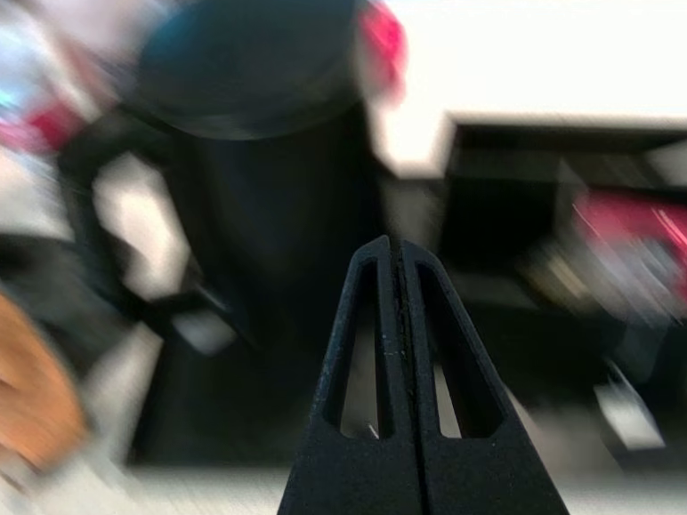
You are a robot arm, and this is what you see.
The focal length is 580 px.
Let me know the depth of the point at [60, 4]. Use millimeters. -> Close to 445 mm.
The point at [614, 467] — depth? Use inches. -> Maybe 12.4 in.
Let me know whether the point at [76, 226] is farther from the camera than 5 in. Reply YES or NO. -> YES
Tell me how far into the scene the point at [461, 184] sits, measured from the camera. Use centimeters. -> Depth: 36.6 cm.
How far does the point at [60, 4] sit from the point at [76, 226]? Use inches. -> Roughly 10.1 in in a straight line.
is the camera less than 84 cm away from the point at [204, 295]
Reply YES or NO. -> YES
